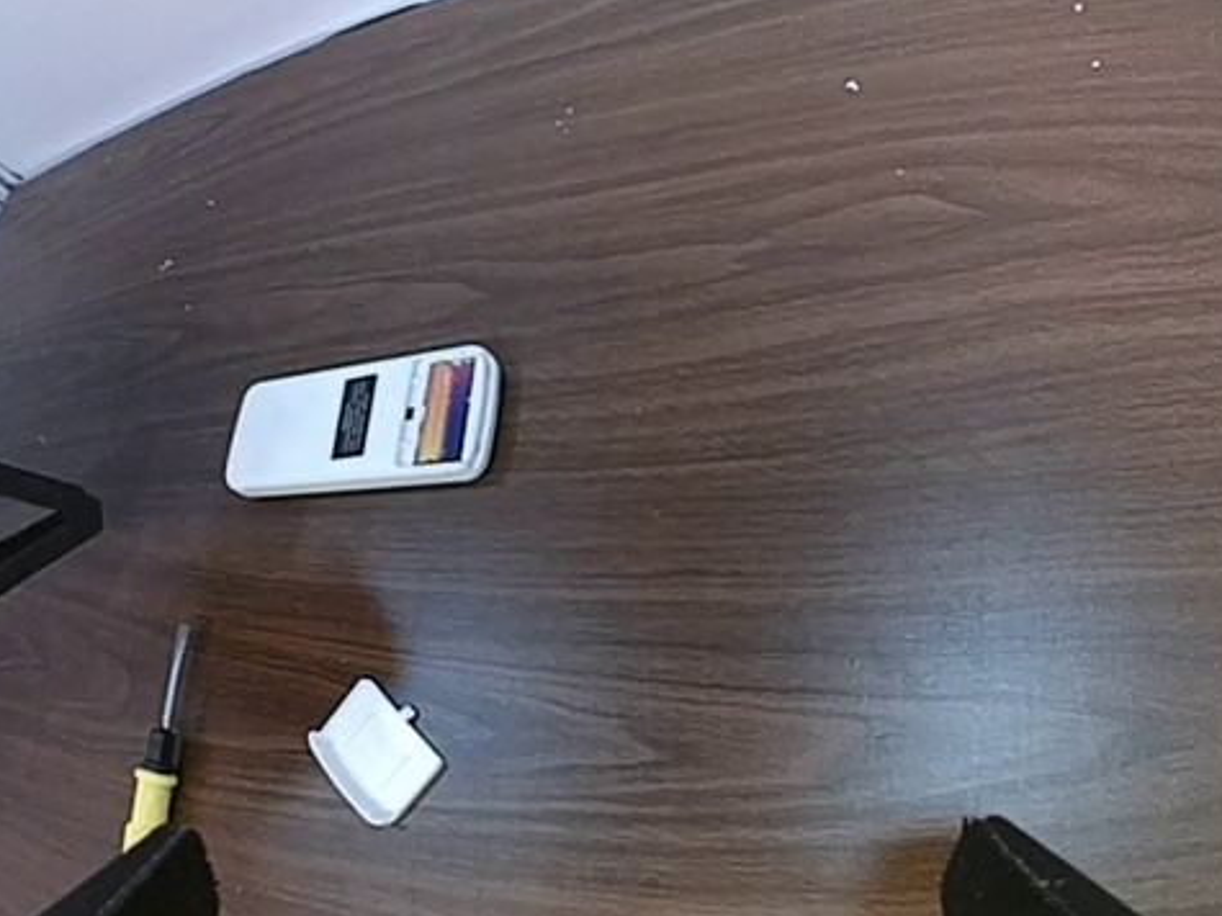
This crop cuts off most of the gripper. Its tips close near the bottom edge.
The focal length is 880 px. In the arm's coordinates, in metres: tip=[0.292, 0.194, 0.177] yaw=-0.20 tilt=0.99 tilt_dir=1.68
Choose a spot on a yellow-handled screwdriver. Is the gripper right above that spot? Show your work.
Yellow-handled screwdriver: at (163, 755)
Spot straight below the gripper: (826, 860)
Gap right in the image: about -0.265 m
Gap up in the image: about 0.041 m
Image right, in the arm's axes = (cos(yaw), sin(yaw)) = (cos(-0.20), sin(-0.20)) = (0.980, -0.199)
Image up, in the arm's axes = (-sin(yaw), cos(yaw)) = (0.199, 0.980)
Move = gap right * image right + gap up * image up = -0.265 * (0.980, -0.199) + 0.041 * (0.199, 0.980) = (-0.252, 0.093) m
New position = tip + move = (0.292, 0.194) + (-0.252, 0.093) = (0.040, 0.287) m
Distance to move = sqrt((-0.252)^2 + 0.093^2) = 0.269 m
Lined up (within 0.02 m)? 0.269 >= 0.02, so no
